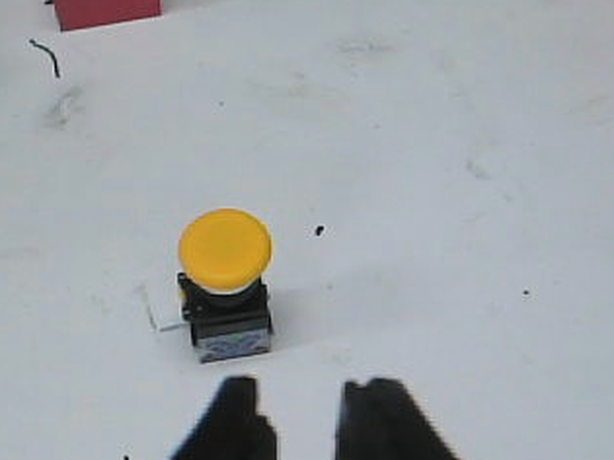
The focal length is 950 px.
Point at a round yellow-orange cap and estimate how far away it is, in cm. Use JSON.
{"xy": [227, 242], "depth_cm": 38.3}
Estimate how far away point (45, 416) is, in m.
0.419
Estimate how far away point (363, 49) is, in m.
0.552
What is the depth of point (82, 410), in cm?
42.1
